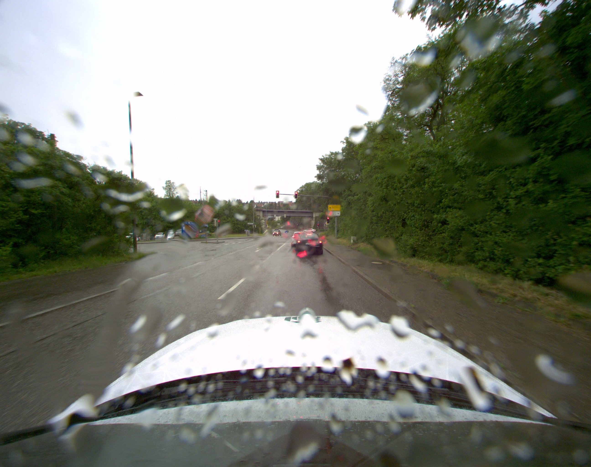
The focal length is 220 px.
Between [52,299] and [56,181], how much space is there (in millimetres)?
6918

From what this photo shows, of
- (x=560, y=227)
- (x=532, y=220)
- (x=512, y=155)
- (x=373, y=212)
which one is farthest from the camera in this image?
(x=373, y=212)

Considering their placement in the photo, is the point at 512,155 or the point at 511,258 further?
the point at 512,155

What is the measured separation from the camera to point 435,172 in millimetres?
8834

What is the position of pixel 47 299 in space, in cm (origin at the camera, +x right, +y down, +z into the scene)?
(-570, 150, 500)

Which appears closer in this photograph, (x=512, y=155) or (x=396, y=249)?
(x=512, y=155)

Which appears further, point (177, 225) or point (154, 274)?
point (177, 225)

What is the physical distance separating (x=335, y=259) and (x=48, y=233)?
559 inches

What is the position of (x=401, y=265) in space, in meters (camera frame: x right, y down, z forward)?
(4.04, 1.33, 8.80)

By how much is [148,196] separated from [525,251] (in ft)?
55.4

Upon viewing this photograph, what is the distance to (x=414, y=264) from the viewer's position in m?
8.46

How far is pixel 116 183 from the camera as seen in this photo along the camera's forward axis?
12.0 m

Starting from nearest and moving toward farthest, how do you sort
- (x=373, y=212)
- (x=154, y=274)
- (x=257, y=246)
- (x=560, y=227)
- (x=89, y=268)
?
(x=560, y=227)
(x=154, y=274)
(x=89, y=268)
(x=373, y=212)
(x=257, y=246)

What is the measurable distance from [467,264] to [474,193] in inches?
84.3

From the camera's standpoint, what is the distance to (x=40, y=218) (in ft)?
33.7

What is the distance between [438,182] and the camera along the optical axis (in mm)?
8447

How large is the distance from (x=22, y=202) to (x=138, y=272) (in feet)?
19.5

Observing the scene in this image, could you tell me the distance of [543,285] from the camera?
4.69 metres

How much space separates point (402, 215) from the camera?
11491 millimetres

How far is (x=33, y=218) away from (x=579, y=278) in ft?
56.7

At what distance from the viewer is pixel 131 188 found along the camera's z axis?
13.1 meters

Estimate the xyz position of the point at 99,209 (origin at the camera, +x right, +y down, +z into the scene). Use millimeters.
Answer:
(-10783, -1202, 11895)

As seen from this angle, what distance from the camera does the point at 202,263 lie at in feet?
33.3
